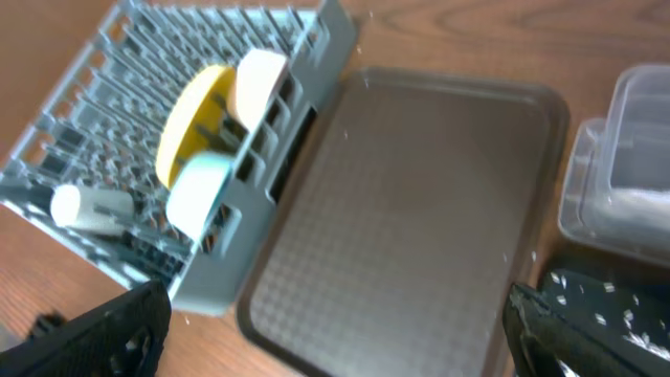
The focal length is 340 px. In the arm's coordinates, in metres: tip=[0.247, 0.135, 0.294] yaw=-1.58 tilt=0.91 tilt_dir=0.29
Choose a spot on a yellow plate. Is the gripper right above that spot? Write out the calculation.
Yellow plate: pixel (196, 115)
Where the gripper would land: (436, 333)
Error right in the image ≈ -0.229 m
Error up in the image ≈ 0.231 m
Image right, in the arm's axes = (cos(yaw), sin(yaw)) = (cos(-1.58), sin(-1.58)) = (-0.009, -1.000)
Image up, in the arm's axes = (-sin(yaw), cos(yaw)) = (1.000, -0.009)
Move = error right · image right + error up · image up = -0.229 · (-0.009, -1.000) + 0.231 · (1.000, -0.009) = (0.233, 0.227) m
Target = tip + move = (0.247, 0.135) + (0.233, 0.227) = (0.480, 0.362) m
Distance to move = √(0.233² + 0.227²) = 0.325 m
Lined up (within 0.02 m)? 0.325 ≥ 0.02, so no
